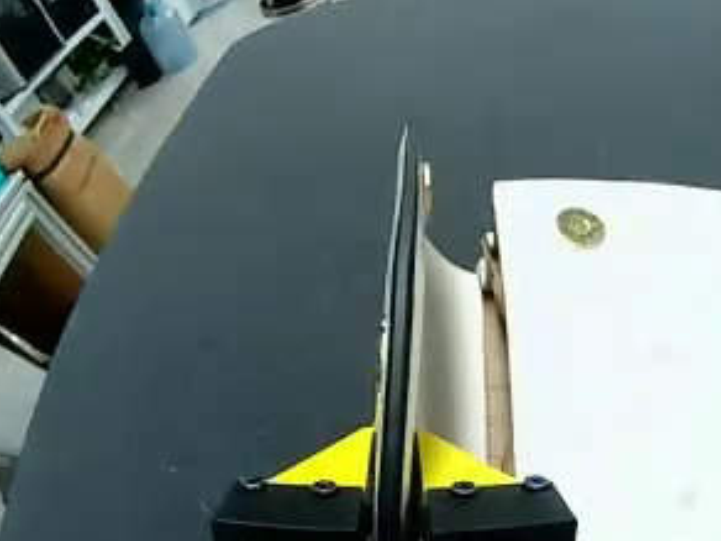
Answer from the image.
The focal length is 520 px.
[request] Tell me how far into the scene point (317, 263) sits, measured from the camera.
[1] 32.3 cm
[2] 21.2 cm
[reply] [1] 32.3 cm
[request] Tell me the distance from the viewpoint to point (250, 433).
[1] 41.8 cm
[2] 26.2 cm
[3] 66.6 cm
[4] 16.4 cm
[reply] [2] 26.2 cm
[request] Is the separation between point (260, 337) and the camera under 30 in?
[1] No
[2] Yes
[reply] [2] Yes
